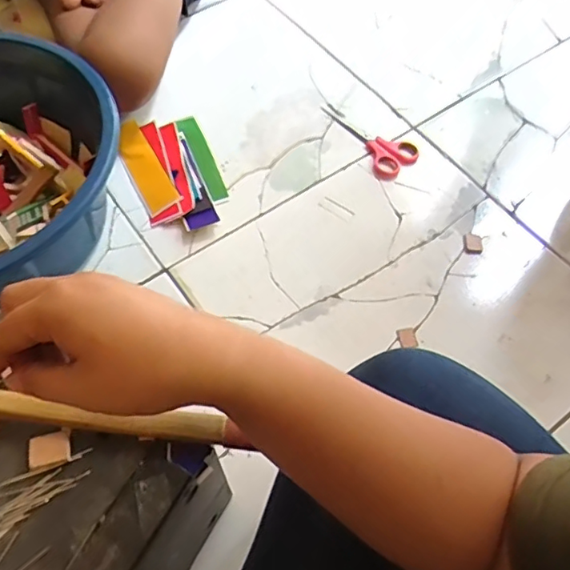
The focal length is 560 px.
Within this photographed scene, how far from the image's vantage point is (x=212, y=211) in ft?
2.33

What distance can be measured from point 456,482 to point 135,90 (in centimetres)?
66.2

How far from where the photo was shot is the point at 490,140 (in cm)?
79.9

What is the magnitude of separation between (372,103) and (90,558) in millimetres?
683

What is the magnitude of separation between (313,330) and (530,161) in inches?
18.80

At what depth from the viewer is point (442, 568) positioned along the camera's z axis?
0.30m

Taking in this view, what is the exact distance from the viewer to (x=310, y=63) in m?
0.85

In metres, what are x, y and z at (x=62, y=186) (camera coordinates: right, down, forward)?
(-0.272, -0.120, 0.682)

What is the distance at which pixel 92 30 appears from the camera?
74.5 centimetres

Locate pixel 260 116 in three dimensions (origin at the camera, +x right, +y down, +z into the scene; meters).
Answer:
(-0.034, -0.238, 0.787)

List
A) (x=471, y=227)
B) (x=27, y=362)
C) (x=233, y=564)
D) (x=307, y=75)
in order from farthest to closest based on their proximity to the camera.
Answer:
(x=307, y=75) > (x=471, y=227) > (x=233, y=564) > (x=27, y=362)

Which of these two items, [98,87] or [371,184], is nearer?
[98,87]

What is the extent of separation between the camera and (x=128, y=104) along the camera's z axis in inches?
29.91

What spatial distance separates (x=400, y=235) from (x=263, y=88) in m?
0.30

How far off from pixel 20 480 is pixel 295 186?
0.50 meters

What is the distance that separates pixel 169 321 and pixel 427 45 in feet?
2.53

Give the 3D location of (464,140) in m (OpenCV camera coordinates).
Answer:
(0.259, -0.208, 0.803)

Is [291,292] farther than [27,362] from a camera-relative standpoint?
Yes

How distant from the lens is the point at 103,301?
249 mm

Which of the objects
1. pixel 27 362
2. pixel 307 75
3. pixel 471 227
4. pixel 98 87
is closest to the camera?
pixel 27 362

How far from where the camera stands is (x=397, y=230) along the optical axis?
71.2 cm

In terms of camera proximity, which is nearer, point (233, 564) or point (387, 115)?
point (233, 564)

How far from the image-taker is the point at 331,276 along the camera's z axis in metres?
0.67
